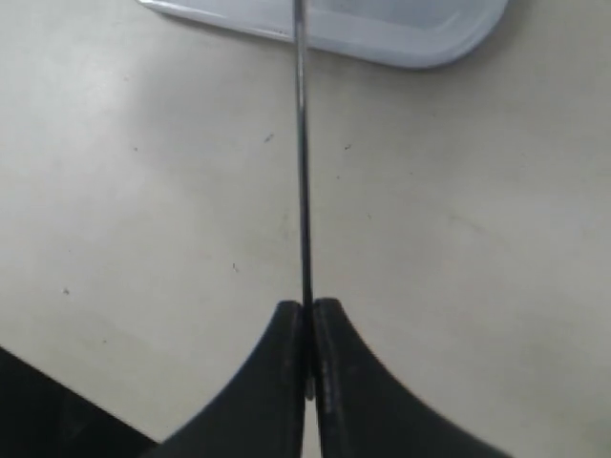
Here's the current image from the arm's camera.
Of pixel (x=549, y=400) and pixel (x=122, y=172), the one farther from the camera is pixel (x=122, y=172).
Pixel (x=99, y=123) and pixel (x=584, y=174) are 24.1 centimeters apart.
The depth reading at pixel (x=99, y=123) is 26.7 centimeters.
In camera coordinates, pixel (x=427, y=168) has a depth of 20.2 centimeters.
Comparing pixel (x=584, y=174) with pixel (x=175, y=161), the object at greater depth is pixel (x=175, y=161).
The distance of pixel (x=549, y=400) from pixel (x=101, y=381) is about 22.1 centimeters.
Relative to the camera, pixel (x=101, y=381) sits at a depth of 26.1 centimeters.
